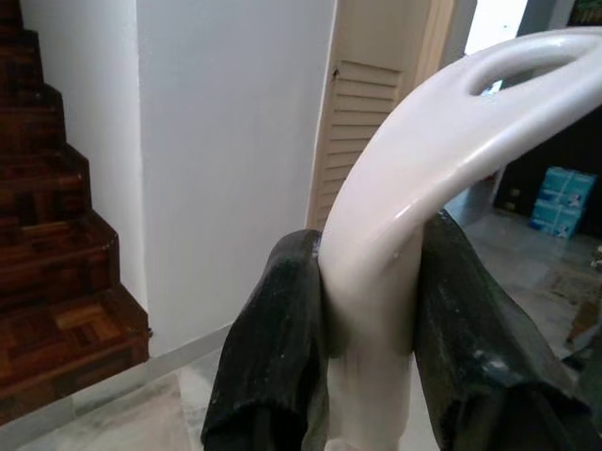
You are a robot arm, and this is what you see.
Could you estimate how far the spot at (127,387) is from the camera, in inches? A rough figure will do.
40 inches

Give the depth of the spot at (39,387) relative to the camera. [inches] A rough figure will do.
34 inches

Depth to the spot at (136,354), please. [inches] A rough figure will do.
40 inches

What's the depth of the spot at (144,269) in this frame, in inches? A rough figure will do.
37 inches

Say how far the spot at (144,269) is from the spot at (127,387). [inches] A rough figure will do.
14 inches

